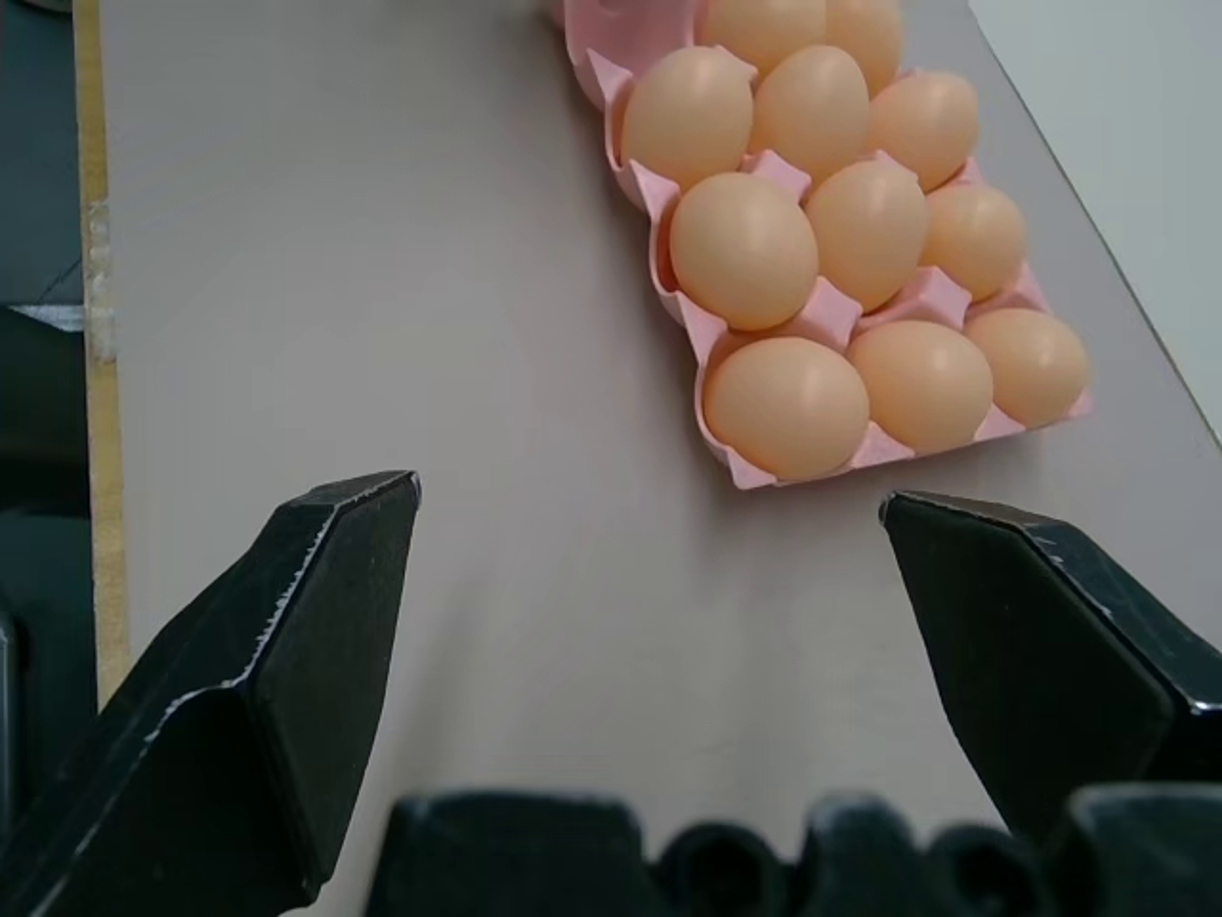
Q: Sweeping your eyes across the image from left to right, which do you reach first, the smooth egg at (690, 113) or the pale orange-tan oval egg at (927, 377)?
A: The smooth egg.
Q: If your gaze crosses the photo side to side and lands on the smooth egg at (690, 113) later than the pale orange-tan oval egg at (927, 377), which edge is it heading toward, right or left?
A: Left.
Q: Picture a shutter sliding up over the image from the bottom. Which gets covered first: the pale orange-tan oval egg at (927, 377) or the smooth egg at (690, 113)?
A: The pale orange-tan oval egg.
